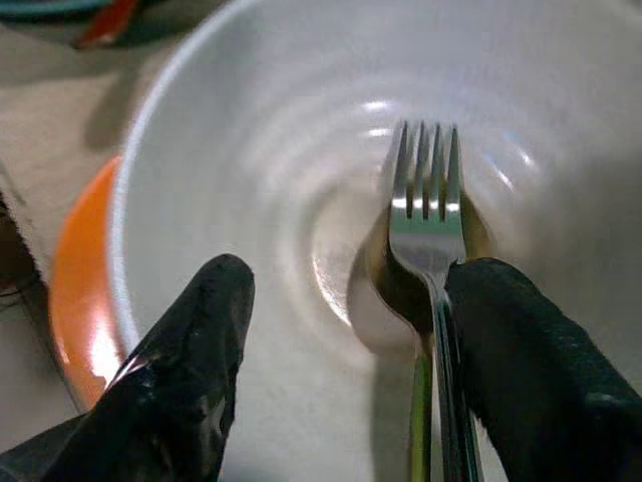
direct distance the spoon at (402, 280)–the fork at (426, 215):
25 mm
pixel (217, 430) → pixel (386, 125) length:
116 mm
camera range to the fork at (426, 215):
142 mm
pixel (402, 46) camera depth:
132 mm
estimated depth of the spoon at (402, 280):
138 mm
